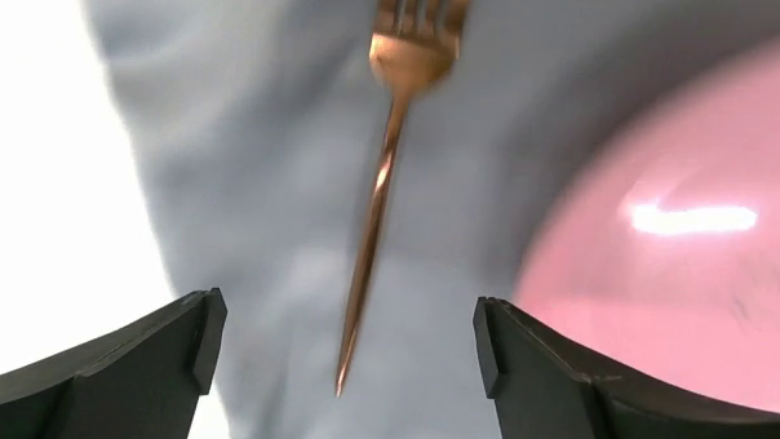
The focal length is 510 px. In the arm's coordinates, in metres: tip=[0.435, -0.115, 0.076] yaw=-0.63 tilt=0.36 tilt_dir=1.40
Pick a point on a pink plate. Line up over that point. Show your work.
Pink plate: at (652, 265)
Going straight down, the gripper lands at: (375, 218)
Error right in the image ≈ 0.102 m
Error up in the image ≈ -0.007 m
Image right, in the arm's axes = (cos(yaw), sin(yaw)) = (cos(-0.63), sin(-0.63)) = (0.808, -0.589)
Image up, in the arm's axes = (-sin(yaw), cos(yaw)) = (0.589, 0.808)
Move = error right × image right + error up × image up = 0.102 × (0.808, -0.589) + (-0.007) × (0.589, 0.808) = (0.078, -0.066) m
New position = tip + move = (0.435, -0.115) + (0.078, -0.066) = (0.513, -0.181) m
Distance to move = √(0.078² + (-0.066)²) = 0.102 m
Lined up before the move (within 0.02 m)? 0.102 ≥ 0.02, so no
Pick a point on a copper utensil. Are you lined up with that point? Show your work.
Copper utensil: at (416, 31)
Going straight down, the gripper lands at: (375, 218)
Error right in the image ≈ 0.012 m
Error up in the image ≈ 0.068 m
Image right, in the arm's axes = (cos(yaw), sin(yaw)) = (cos(-0.63), sin(-0.63)) = (0.808, -0.589)
Image up, in the arm's axes = (-sin(yaw), cos(yaw)) = (0.589, 0.808)
Move = error right × image right + error up × image up = 0.012 × (0.808, -0.589) + 0.068 × (0.589, 0.808) = (0.050, 0.048) m
New position = tip + move = (0.435, -0.115) + (0.050, 0.048) = (0.485, -0.067) m
Distance to move = √(0.050² + 0.048²) = 0.069 m
Lined up (within 0.02 m)? 0.069 ≥ 0.02, so no
